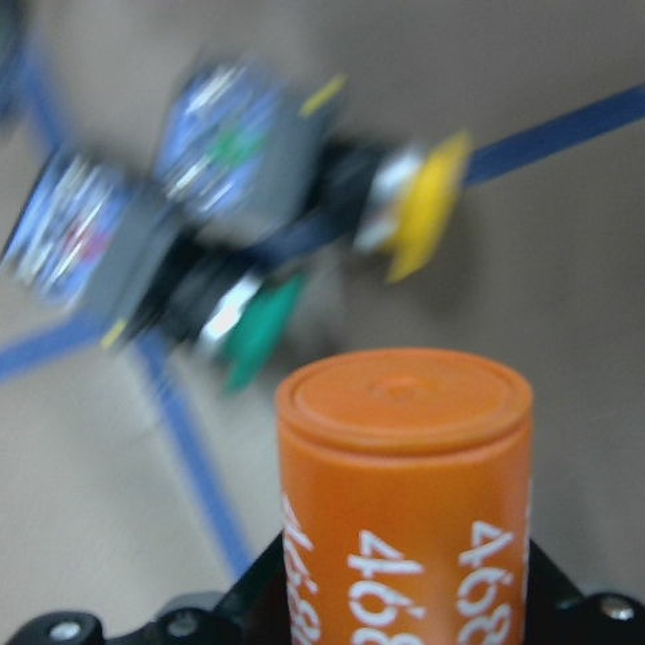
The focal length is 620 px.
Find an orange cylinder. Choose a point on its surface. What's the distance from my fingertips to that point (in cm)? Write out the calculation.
Where the fingertips would meet: at (393, 548), depth ≈ 16.0 cm
Orange cylinder: at (401, 497), depth ≈ 9.4 cm
Forward = object depth - fingertip depth = 9.4 - 16.0 = -6.6 cm
Right of the fingertips ≈ -0.4 cm
Down from the fingertips ≈ -3.1 cm
Straight-line distance = √(forward² + right² + down²) = √((-6.6)² + (-0.4)² + (-3.1)²) = 7.3 cm
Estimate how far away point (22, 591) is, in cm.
22.6
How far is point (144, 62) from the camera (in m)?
0.191
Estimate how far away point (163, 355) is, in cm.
21.0
